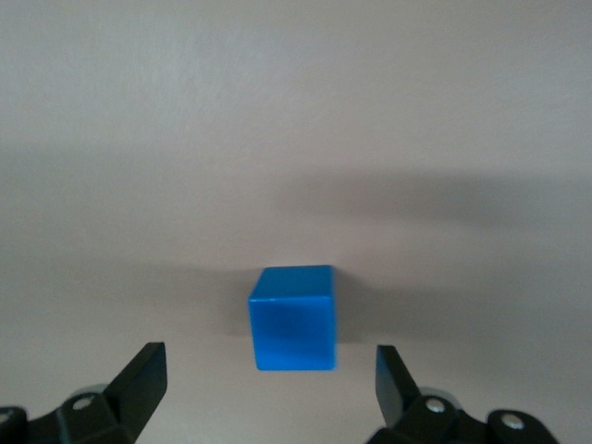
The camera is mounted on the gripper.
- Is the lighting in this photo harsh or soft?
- Soft and fairly dim
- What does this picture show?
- A blue block sits on a plain pale surface between the two black fingers of a gripper.
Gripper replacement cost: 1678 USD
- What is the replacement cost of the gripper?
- 1678 USD
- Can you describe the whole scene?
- A single blue block rests on a smooth, pale grey surface with soft shadows across it. Two black gripper fingers with silver-coloured fasteners reach in from the lower left and lower right. The rest of the surface is empty.
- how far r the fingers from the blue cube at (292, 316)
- 0.046 metres.
